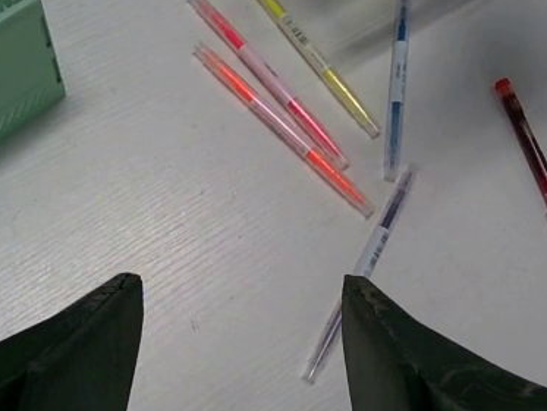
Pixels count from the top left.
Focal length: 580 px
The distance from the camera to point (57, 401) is 8.8 centimeters.
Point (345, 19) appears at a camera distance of 40.7 centimeters.
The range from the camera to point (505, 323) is 35.8 centimeters.
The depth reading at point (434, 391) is 7.3 centimeters.
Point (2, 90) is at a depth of 29.6 centimeters.
